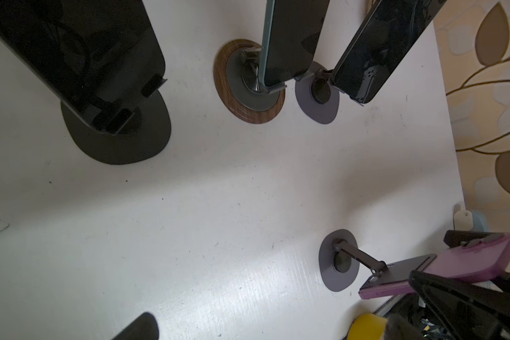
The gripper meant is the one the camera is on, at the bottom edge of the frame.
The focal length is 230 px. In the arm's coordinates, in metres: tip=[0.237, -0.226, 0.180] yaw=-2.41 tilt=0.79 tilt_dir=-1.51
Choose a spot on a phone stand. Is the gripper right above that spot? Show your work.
Phone stand: at (255, 103)
Where the gripper would land: (186, 268)
Offset right in the image: about 0.066 m
Offset up in the image: about 0.172 m
Image right, in the arm's axes = (cos(yaw), sin(yaw)) = (cos(-2.41), sin(-2.41)) = (-0.744, -0.668)
Image up, in the arm's axes = (-sin(yaw), cos(yaw)) = (0.668, -0.744)
Move = offset right * image right + offset up * image up = 0.066 * (-0.744, -0.668) + 0.172 * (0.668, -0.744) = (0.066, -0.172) m
Target = tip + move = (0.237, -0.226) + (0.066, -0.172) = (0.303, -0.398) m
Distance to move = sqrt(0.066^2 + (-0.172)^2) = 0.184 m
Lined up (within 0.02 m)? 0.184 >= 0.02, so no
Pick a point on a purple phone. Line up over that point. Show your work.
Purple phone: at (473, 262)
Where the gripper would land: (186, 268)
Offset right in the image: about 0.196 m
Offset up in the image: about 0.010 m
Image right, in the arm's axes = (cos(yaw), sin(yaw)) = (cos(-2.41), sin(-2.41)) = (-0.744, -0.668)
Image up, in the arm's axes = (-sin(yaw), cos(yaw)) = (0.668, -0.744)
Move = offset right * image right + offset up * image up = 0.196 * (-0.744, -0.668) + 0.010 * (0.668, -0.744) = (-0.139, -0.138) m
Target = tip + move = (0.237, -0.226) + (-0.139, -0.138) = (0.098, -0.364) m
Distance to move = sqrt((-0.139)^2 + (-0.138)^2) = 0.196 m
Lined up to begin with (within 0.02 m)? 0.196 >= 0.02, so no
